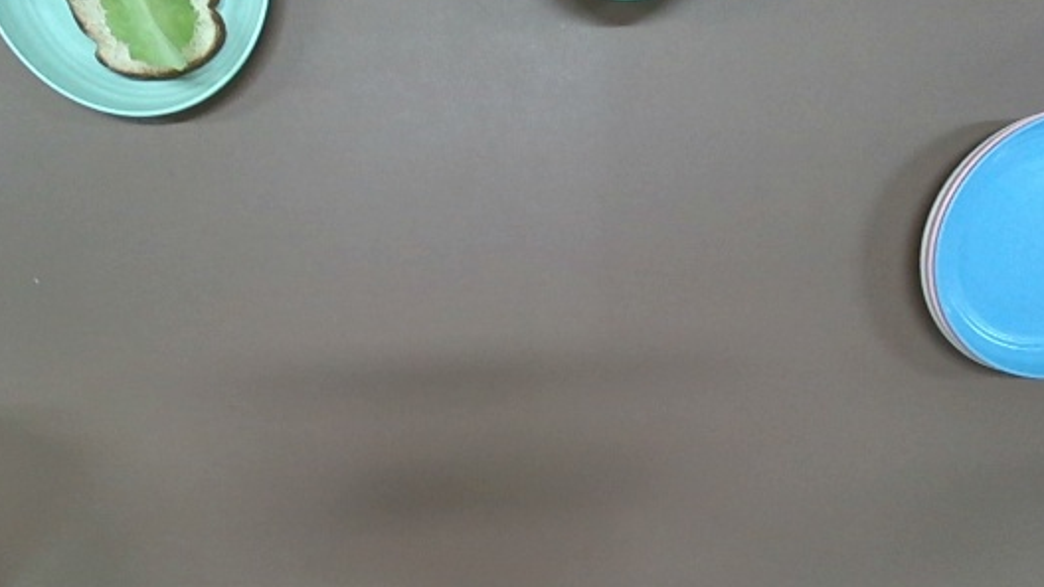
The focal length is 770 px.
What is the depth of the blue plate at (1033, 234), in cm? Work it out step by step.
True size: about 19.1 cm
Opposite edges: (1029, 123), (1029, 376)
Apparent size = 376 - 123 = 253 px
Depth = focal length * true size / apparent size = 770 * 19.1 / 253 = 58.1 cm
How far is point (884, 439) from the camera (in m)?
0.629
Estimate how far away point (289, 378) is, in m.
0.609
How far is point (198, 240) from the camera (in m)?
0.581
